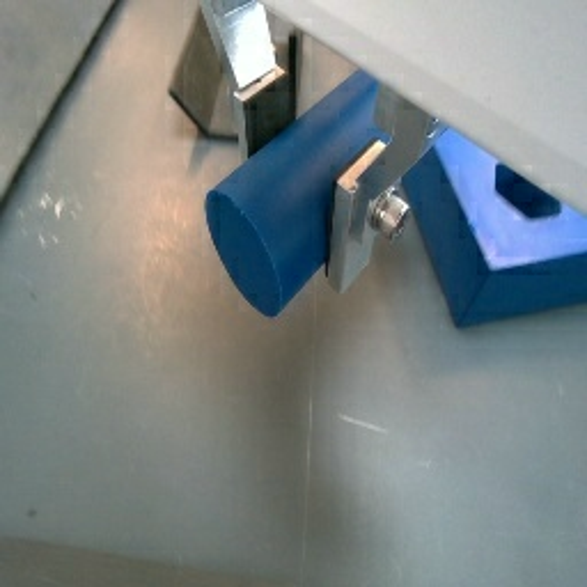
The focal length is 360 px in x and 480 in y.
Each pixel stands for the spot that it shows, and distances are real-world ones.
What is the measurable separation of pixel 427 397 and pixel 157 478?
0.162 meters

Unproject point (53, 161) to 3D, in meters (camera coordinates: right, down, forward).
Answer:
(-0.202, -0.086, 0.307)

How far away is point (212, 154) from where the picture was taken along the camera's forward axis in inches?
12.24

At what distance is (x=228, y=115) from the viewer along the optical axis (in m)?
0.323

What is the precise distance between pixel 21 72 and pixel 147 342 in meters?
0.236

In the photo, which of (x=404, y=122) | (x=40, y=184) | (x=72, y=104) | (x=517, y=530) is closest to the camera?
(x=404, y=122)

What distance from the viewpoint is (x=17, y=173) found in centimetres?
29.6

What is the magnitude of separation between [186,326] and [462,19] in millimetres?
210

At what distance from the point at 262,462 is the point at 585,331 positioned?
8.80 inches

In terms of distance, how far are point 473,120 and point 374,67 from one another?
0.069 ft

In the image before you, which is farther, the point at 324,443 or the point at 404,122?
the point at 324,443

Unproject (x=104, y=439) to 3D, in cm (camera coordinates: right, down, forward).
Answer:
(-10.6, 6.4, 20.7)

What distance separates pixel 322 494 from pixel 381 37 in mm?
173

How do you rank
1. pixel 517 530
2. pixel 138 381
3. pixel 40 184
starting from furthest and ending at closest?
pixel 40 184
pixel 138 381
pixel 517 530

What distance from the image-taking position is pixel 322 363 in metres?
0.228

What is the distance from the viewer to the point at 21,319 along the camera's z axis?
24.1cm

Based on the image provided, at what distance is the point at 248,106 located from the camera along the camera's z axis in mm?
138

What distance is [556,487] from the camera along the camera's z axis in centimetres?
19.6

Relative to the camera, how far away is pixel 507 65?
5.7cm

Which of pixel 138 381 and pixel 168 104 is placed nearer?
pixel 138 381

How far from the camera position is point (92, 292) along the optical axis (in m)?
0.250

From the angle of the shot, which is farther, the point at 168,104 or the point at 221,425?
the point at 168,104

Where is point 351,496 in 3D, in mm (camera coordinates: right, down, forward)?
(35, 83, 194)
